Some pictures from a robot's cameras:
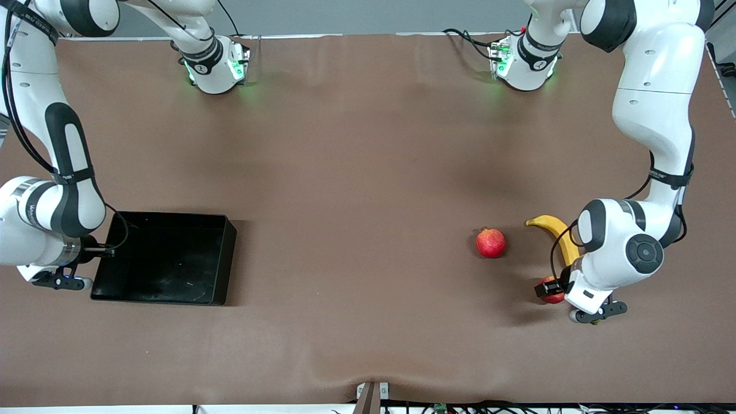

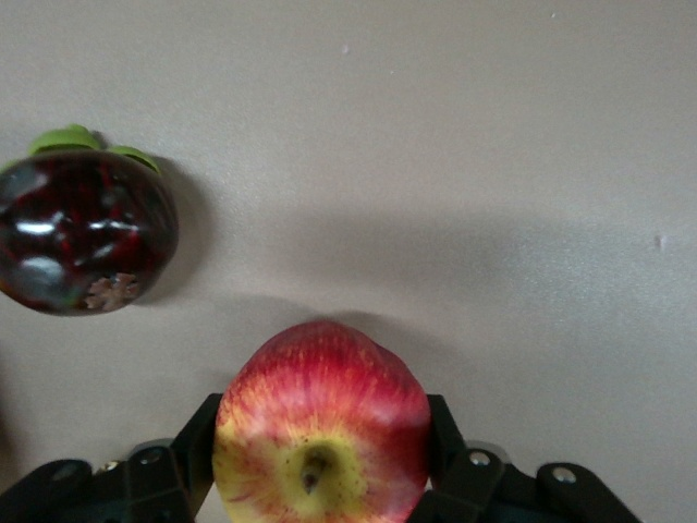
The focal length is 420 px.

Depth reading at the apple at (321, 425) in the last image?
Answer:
12.4 cm
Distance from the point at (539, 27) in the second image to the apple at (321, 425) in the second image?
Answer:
18.0 cm
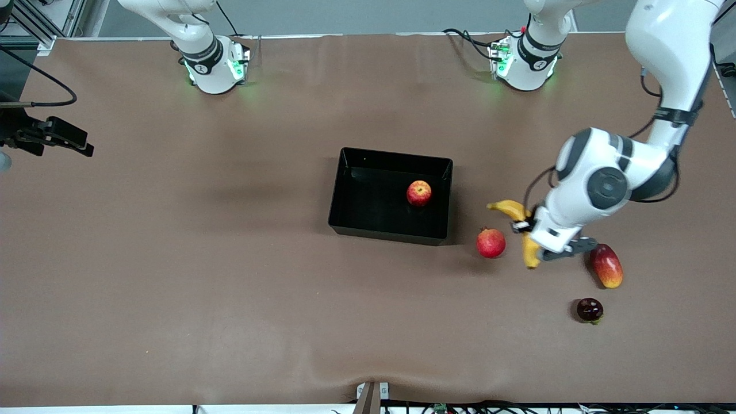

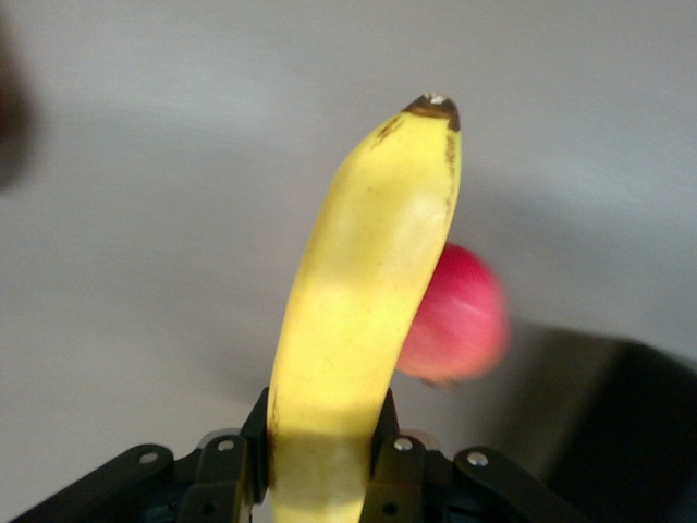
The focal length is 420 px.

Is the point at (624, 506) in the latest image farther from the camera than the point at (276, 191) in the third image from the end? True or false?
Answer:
True
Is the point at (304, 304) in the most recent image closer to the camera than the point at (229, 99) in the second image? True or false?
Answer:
True
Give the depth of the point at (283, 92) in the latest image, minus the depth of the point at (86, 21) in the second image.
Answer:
8.4 cm
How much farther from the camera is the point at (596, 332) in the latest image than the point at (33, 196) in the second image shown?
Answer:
15.5 cm
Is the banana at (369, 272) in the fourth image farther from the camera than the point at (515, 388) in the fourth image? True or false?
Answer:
False
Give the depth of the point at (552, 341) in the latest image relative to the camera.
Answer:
28.4 cm
